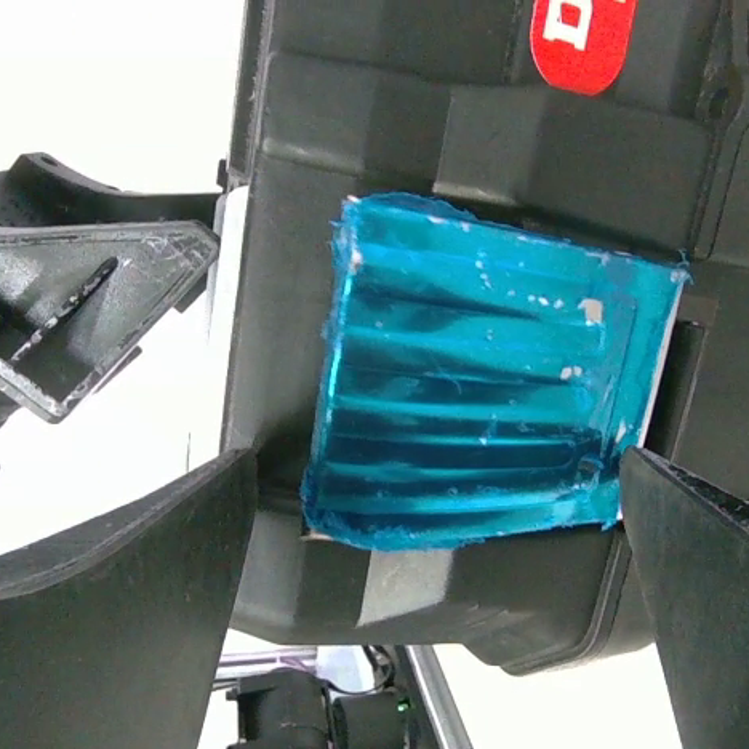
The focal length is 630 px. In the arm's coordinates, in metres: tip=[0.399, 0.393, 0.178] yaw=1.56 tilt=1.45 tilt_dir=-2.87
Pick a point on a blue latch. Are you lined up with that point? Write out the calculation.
Blue latch: pixel (482, 392)
Where the gripper would land, going straight down: (436, 458)
Gap right in the image ≈ 0.016 m
Gap up in the image ≈ 0.012 m
Image right, in the arm's axes = (cos(yaw), sin(yaw)) = (cos(1.56), sin(1.56)) = (0.011, 1.000)
Image up, in the arm's axes = (-sin(yaw), cos(yaw)) = (-1.000, 0.011)
Move = gap right × image right + gap up × image up = 0.016 × (0.011, 1.000) + 0.012 × (-1.000, 0.011) = (-0.012, 0.016) m
Target = tip + move = (0.399, 0.393) + (-0.012, 0.016) = (0.387, 0.409) m
Distance to move = √((-0.012)² + 0.016²) = 0.02000 m
Lined up (within 0.02 m)? 0.02000 ≥ 0.02, so no
